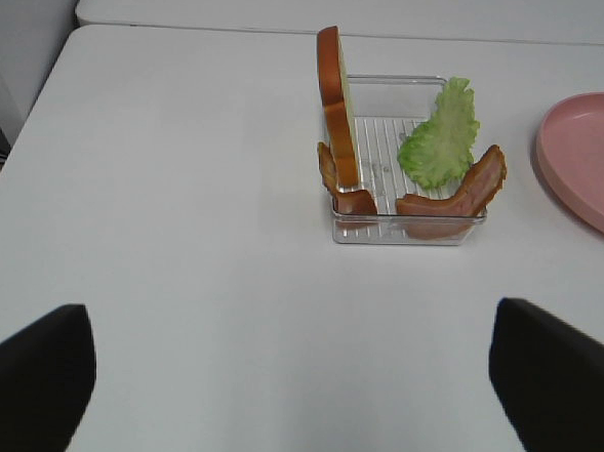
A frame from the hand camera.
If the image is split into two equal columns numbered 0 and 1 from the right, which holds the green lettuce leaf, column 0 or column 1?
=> column 0
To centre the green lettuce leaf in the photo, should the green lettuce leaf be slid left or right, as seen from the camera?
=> left
